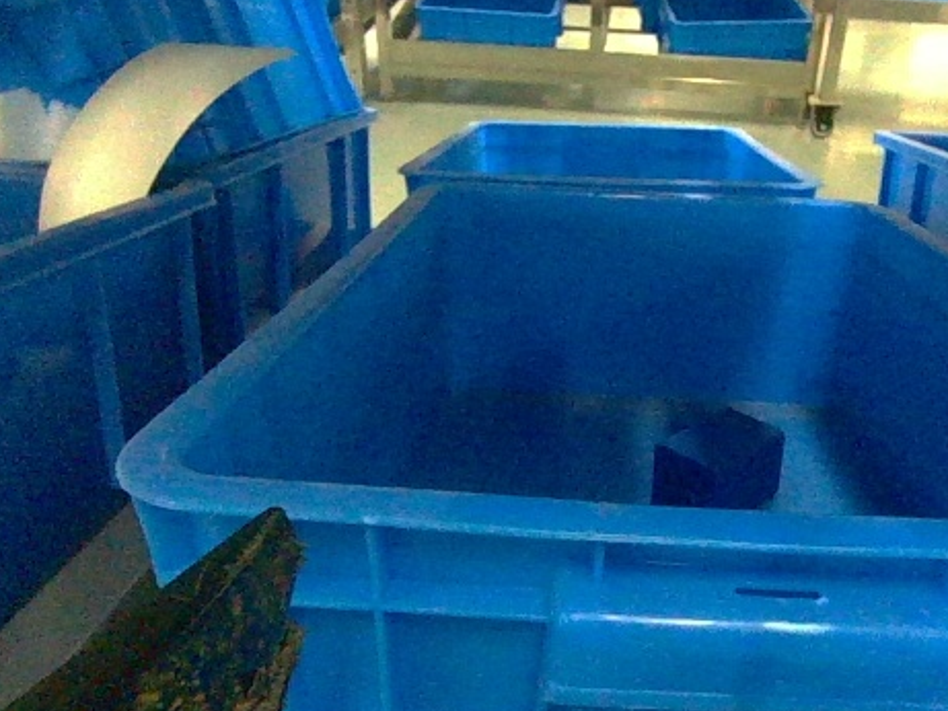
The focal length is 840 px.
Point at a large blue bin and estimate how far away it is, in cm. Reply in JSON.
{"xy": [687, 159], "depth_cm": 98.9}
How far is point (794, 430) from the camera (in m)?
0.580
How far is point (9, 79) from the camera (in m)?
0.586
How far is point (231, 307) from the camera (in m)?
0.622
